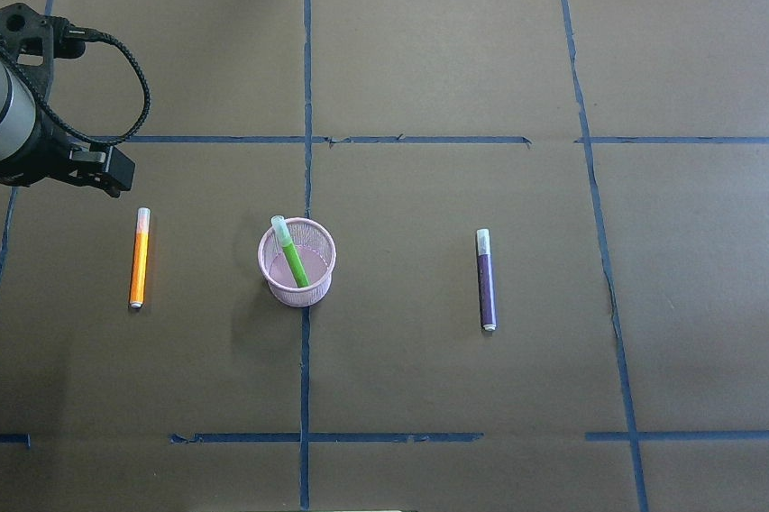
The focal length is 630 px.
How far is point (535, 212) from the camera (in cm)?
86.2
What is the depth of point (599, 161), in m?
0.890
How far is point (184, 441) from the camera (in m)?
0.756
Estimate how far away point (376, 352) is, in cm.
79.2
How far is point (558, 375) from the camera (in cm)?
78.7
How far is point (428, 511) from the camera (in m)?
0.729
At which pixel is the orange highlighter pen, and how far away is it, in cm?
(137, 293), 80.9 cm
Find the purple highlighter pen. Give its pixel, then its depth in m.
(483, 241), 0.840 m
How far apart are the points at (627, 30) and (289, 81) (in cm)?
52.5
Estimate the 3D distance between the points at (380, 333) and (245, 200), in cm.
25.5
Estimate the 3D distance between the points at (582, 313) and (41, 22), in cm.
70.0
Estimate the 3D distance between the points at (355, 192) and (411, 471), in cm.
36.2
